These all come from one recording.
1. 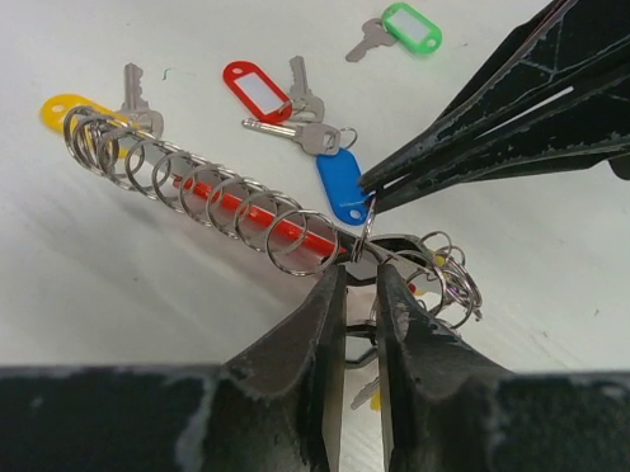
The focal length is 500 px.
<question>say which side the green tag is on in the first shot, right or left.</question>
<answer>right</answer>
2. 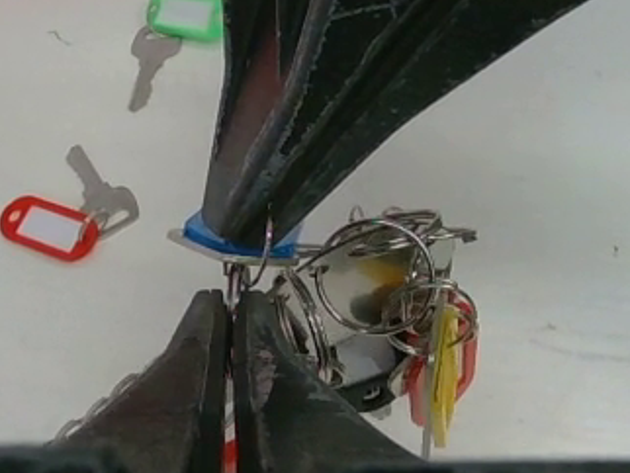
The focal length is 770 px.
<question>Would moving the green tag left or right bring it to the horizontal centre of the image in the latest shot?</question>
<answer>right</answer>
